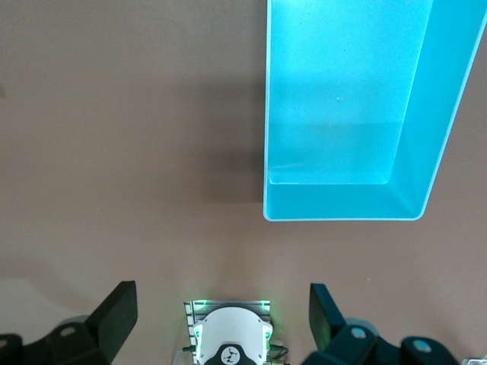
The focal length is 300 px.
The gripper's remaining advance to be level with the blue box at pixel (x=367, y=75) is 12.0 inches.
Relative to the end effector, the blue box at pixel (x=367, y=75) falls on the right.
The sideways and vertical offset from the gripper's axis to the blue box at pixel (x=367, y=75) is 7.9 inches to the right and 7.5 inches up.
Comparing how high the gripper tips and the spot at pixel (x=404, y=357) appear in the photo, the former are higher.
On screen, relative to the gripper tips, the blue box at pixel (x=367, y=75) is higher.
